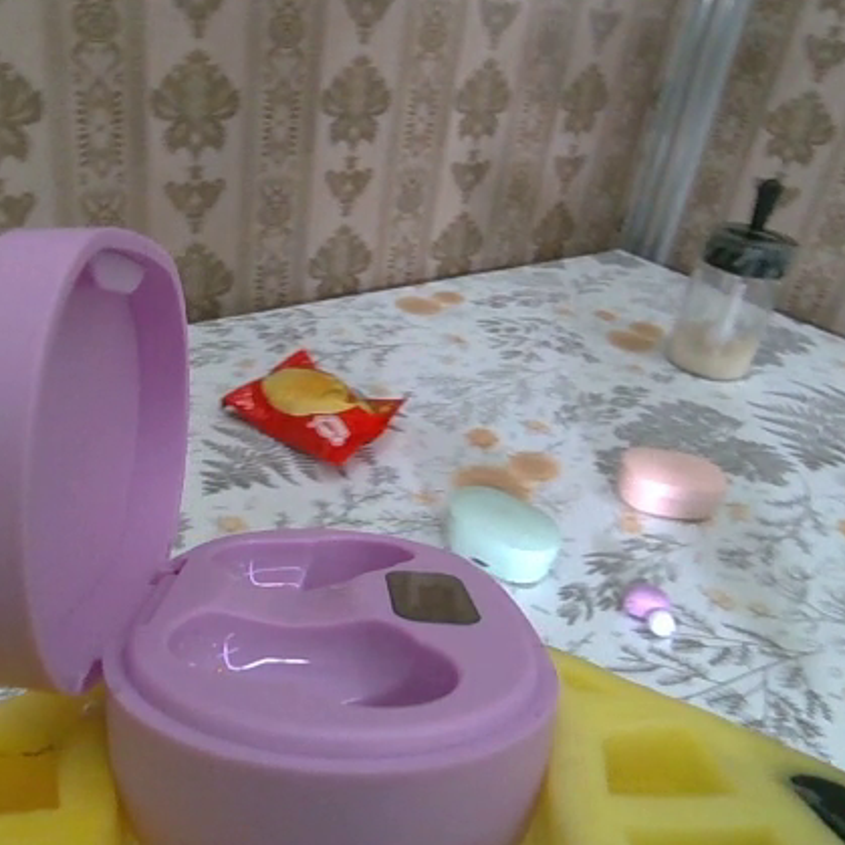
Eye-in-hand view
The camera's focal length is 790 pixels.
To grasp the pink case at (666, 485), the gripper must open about 1.6 inches.
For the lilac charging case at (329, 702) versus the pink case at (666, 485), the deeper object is the pink case.
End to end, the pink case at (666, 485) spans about 2.2 inches.
